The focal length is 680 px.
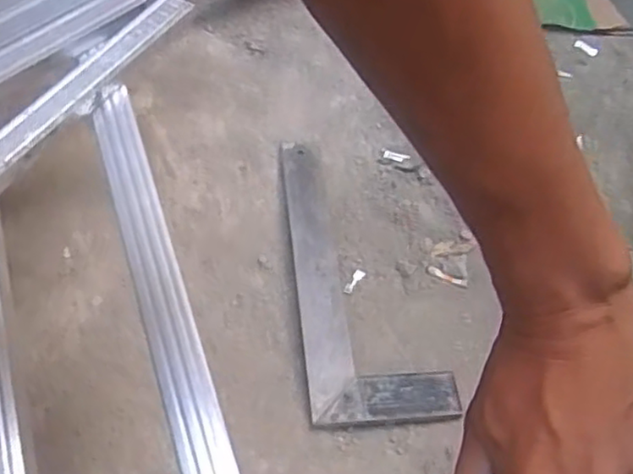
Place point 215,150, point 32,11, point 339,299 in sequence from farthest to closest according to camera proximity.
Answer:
1. point 215,150
2. point 339,299
3. point 32,11

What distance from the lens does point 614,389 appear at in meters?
0.275

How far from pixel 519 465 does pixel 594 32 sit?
775 millimetres

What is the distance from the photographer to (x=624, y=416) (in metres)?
0.273

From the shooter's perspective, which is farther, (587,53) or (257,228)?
(587,53)

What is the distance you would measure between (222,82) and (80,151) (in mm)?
166

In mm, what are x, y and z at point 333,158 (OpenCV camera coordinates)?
(17, -82, 712)

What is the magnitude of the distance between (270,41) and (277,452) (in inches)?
18.66

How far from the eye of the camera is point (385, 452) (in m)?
0.541

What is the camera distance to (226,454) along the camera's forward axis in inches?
14.46

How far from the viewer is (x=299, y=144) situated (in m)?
0.708

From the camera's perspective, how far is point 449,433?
0.555 meters

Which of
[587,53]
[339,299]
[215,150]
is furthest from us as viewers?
[587,53]

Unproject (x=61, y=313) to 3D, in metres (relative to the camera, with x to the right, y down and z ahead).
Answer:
(-0.212, 0.064, 0.562)

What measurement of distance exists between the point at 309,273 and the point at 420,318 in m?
0.111

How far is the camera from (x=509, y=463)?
281 mm

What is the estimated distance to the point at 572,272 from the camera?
0.265 m

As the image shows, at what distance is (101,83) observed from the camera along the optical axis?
18.67 inches

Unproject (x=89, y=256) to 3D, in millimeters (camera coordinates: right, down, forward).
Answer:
(-201, 17, 597)

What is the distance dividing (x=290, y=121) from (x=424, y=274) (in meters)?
0.220

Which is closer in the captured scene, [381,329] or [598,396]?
[598,396]

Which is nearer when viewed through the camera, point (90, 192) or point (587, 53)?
point (90, 192)

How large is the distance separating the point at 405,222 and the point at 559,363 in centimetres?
41.6
